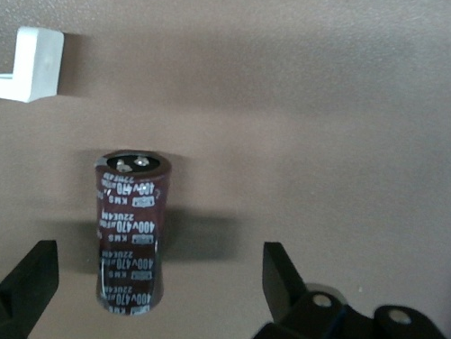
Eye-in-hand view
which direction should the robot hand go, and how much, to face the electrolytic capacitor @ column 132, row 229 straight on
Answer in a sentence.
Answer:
You'd go 0.008 metres to the left and 0.027 metres up.
